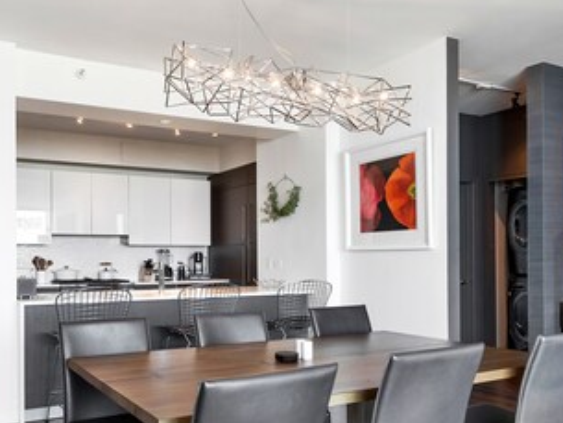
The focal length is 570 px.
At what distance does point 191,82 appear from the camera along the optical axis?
2.71 metres

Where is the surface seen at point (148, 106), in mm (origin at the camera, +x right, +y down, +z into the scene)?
(-1105, -856, 4699)

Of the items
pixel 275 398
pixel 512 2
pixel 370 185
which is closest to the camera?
pixel 275 398

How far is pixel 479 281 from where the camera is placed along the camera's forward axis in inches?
264

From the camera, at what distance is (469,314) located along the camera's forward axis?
21.7ft

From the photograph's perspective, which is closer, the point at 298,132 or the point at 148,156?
the point at 298,132

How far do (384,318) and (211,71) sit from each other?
2.86 m

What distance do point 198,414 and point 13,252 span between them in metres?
3.01

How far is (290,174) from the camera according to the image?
5771 millimetres

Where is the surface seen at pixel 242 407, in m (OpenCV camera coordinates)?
(-0.10, 0.49, 1.38)

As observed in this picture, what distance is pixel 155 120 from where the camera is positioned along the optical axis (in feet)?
16.4

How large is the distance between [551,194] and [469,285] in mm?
1882

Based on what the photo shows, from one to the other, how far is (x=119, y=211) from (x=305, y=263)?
98.5 inches

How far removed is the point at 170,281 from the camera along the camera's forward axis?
705 centimetres

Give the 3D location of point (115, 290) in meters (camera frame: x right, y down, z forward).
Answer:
(-1.25, 0.60, 4.14)

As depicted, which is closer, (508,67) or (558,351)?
(558,351)

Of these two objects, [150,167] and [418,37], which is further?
[150,167]

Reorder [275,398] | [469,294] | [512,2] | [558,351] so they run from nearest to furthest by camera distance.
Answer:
[275,398], [558,351], [512,2], [469,294]

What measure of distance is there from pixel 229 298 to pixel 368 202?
4.63ft

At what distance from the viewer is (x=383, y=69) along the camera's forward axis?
5027mm

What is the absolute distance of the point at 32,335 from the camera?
3.89 meters

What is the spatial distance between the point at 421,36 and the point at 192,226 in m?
3.78

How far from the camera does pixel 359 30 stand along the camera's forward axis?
425 centimetres
